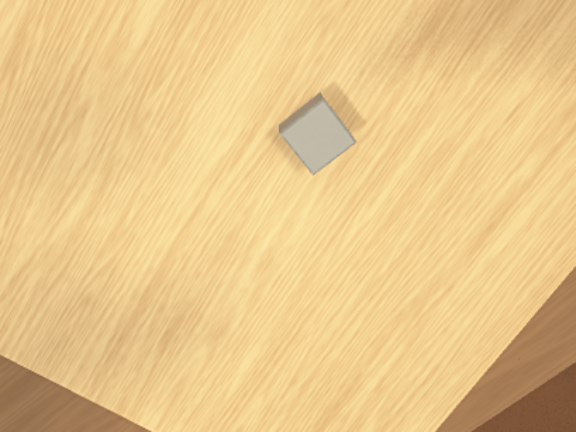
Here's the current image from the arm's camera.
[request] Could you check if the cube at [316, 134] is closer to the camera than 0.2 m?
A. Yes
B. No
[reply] B
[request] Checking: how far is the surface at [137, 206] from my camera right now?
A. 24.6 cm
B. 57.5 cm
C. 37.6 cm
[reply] C
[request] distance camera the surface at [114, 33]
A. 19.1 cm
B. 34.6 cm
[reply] B
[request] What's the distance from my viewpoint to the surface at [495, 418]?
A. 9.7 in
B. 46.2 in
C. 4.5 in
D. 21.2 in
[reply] B
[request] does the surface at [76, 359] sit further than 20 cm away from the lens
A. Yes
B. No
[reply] A
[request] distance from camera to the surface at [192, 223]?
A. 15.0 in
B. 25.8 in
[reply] A
